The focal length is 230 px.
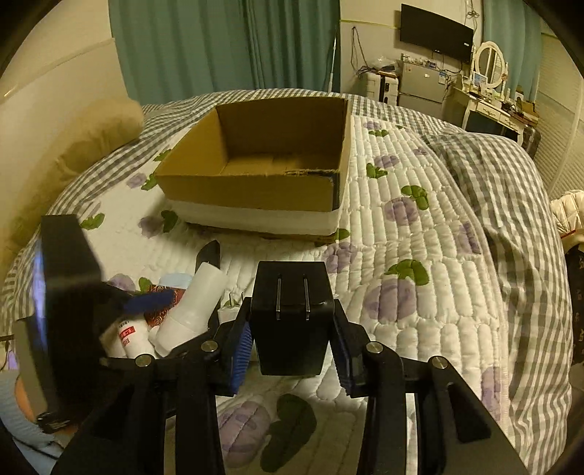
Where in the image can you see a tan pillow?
(95,139)

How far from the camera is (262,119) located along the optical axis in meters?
0.322

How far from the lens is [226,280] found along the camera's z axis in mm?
200

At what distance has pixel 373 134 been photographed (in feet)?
1.313

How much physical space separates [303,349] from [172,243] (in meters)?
0.254

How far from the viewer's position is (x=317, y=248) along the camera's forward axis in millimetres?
276

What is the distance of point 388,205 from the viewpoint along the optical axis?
0.266 meters

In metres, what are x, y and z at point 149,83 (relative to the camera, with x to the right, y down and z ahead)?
(-0.816, -0.922, 0.835)

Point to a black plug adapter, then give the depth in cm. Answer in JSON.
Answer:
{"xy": [292, 322], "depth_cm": 9.6}

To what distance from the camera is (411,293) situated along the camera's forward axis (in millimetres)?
148

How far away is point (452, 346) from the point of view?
0.102 m

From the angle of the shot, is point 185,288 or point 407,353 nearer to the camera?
point 407,353

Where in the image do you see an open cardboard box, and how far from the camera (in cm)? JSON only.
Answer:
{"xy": [256, 157], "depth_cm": 37.9}

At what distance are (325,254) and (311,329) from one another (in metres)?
0.176

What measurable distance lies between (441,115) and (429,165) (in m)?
1.866

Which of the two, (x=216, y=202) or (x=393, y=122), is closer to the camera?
(x=216, y=202)

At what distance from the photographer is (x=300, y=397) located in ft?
0.369

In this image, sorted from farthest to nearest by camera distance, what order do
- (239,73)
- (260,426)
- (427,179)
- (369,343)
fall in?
(239,73) → (427,179) → (260,426) → (369,343)

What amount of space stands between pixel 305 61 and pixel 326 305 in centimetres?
243.9

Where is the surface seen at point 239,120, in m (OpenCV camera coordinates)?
(-0.087, -0.208, 0.329)
